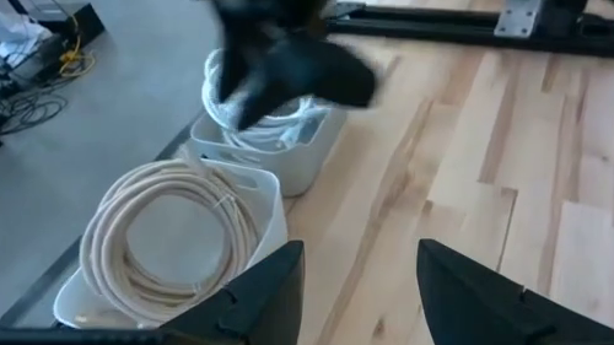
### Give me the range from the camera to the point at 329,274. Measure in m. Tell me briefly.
Approximately 0.40 metres.

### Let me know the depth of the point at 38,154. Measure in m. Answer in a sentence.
It's roughly 2.17 metres from the lens.

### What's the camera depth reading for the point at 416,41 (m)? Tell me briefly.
Looks like 0.65 metres.

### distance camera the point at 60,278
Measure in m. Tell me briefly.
Roughly 1.56 metres from the viewpoint.

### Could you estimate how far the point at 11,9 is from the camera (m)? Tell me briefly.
Somewhere near 3.21 metres.

